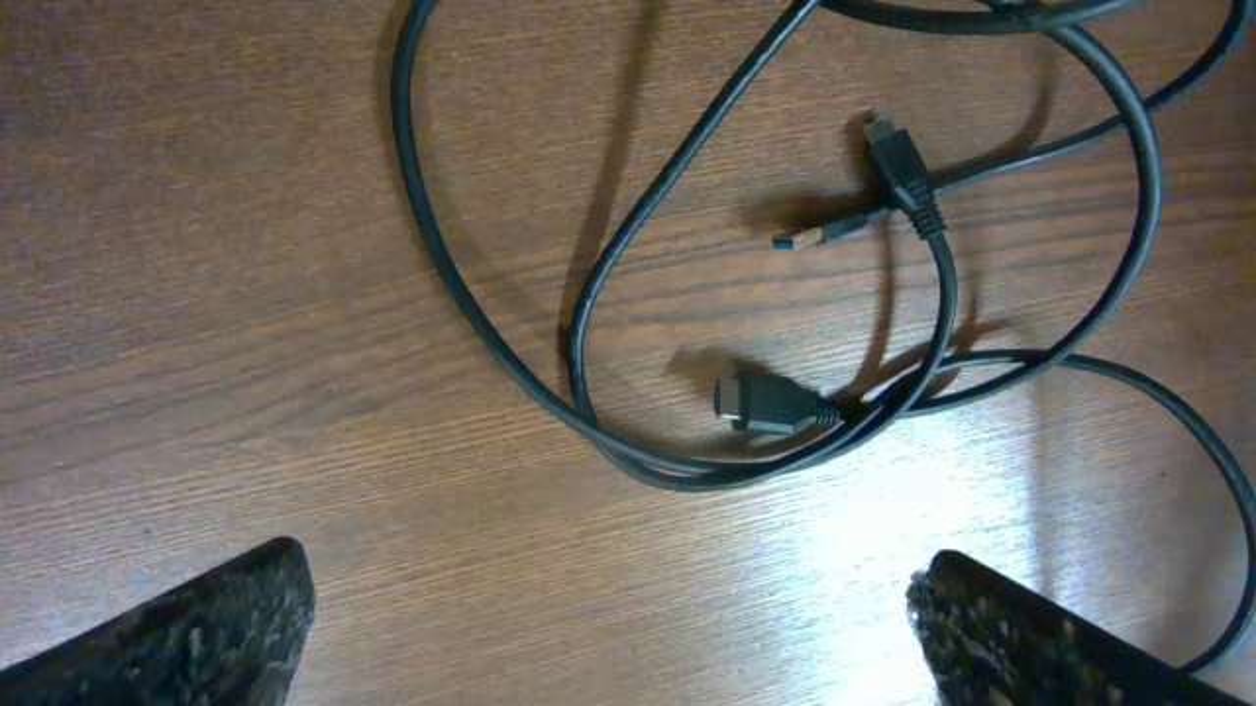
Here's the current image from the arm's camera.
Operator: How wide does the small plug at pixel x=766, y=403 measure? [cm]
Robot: Roughly 2.0 cm
